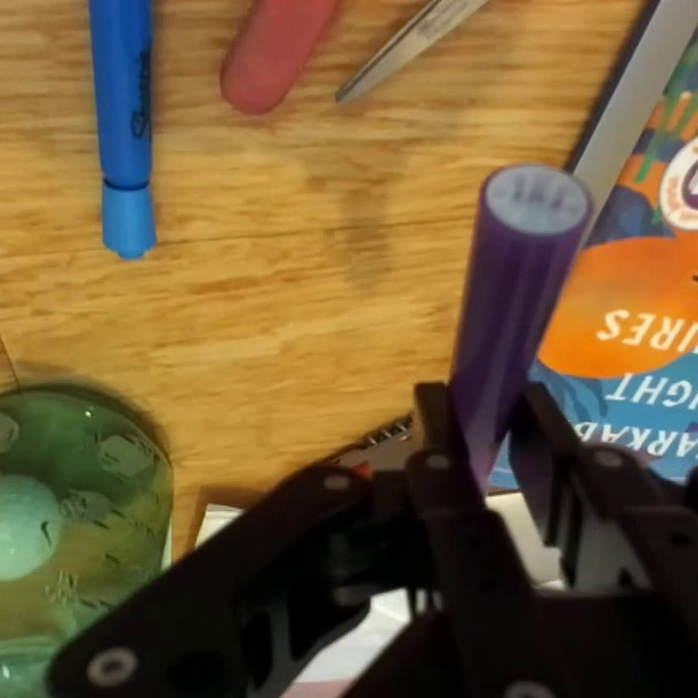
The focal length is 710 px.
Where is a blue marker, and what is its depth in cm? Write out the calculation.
Position in the image: (123, 107)
Opposite edges: (98, 130), (152, 129)
Size in the image = √((152 - 98)² + (130 - 129)²) = 54 px
Actual size ≈ 1.6 cm
Distance = focal length × actual size / size in the image = 710 × 1.6 / 54 = 21.0 cm
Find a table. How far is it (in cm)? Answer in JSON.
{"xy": [270, 291], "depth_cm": 28.1}
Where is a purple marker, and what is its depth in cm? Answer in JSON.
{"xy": [520, 280], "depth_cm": 12.1}
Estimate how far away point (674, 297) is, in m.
0.268
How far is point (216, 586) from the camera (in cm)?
9.5
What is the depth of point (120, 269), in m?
0.265
